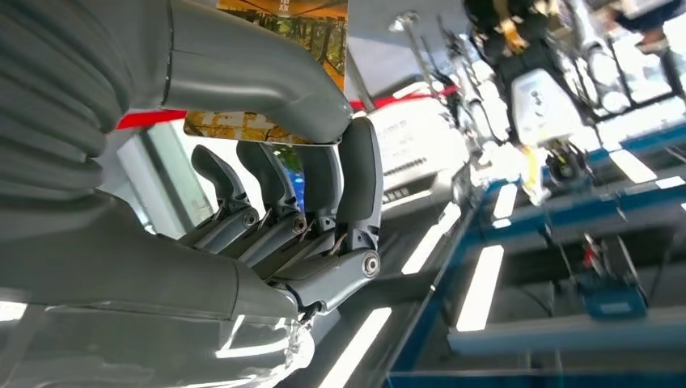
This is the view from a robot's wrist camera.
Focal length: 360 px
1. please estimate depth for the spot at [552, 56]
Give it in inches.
around 70.8 inches
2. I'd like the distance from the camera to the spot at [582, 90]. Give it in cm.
around 183.0 centimeters
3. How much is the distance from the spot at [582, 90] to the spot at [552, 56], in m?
around 0.232 meters
